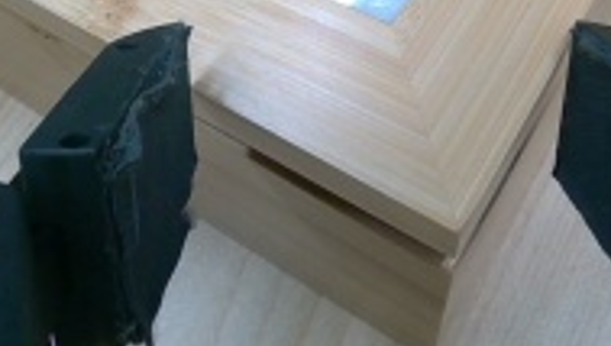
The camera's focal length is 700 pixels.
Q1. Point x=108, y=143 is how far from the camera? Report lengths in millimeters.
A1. 74 mm

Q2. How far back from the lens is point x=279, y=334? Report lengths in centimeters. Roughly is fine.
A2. 18 cm

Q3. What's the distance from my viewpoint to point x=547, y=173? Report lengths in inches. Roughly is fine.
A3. 7 in

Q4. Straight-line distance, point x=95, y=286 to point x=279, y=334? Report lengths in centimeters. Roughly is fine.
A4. 10 cm

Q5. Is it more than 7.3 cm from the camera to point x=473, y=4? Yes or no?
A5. Yes

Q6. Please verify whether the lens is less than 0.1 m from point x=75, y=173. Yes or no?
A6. Yes

